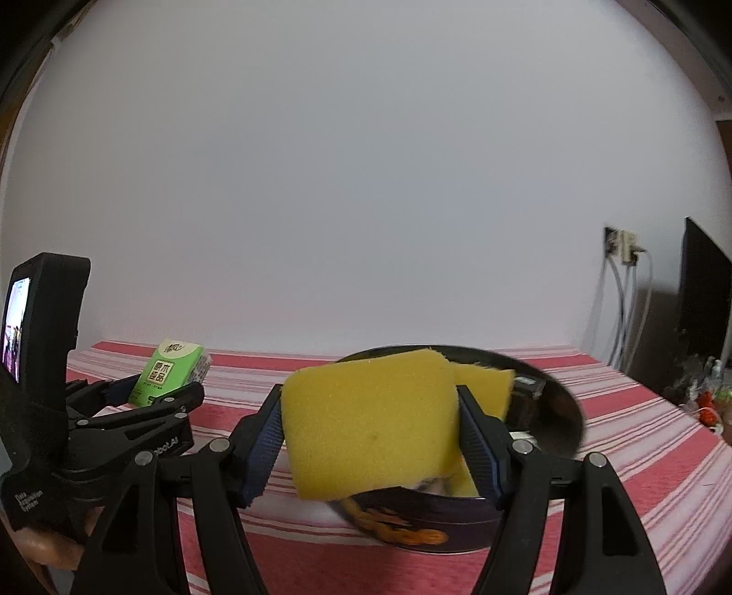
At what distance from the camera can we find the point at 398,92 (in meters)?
0.39

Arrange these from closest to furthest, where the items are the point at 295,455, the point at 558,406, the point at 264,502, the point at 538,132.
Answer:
the point at 295,455 → the point at 264,502 → the point at 558,406 → the point at 538,132

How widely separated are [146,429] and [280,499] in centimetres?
13.7

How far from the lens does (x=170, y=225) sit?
1.442 ft

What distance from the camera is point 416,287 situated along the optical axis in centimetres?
48.8

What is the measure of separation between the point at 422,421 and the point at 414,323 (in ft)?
1.37

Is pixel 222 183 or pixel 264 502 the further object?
pixel 222 183

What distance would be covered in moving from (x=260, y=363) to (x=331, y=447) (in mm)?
402

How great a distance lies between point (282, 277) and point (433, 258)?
265 mm

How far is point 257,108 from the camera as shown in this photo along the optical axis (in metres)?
0.38

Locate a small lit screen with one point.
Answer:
(16, 329)

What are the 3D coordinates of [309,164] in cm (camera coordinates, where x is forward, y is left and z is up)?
(42.3, 9.9, 25.2)

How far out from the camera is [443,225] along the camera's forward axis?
0.46 meters

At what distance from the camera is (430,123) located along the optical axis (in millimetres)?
407

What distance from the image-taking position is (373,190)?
17.35 inches

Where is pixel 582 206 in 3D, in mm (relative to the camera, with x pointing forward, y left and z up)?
(449, -466, 233)

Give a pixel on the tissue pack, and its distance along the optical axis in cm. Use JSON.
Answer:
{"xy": [169, 372], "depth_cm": 16.9}

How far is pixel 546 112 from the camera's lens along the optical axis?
1.291 feet

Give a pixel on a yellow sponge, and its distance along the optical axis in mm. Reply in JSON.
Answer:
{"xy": [371, 421], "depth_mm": 94}

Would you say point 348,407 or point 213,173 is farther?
point 213,173

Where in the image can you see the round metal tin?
[425,527]
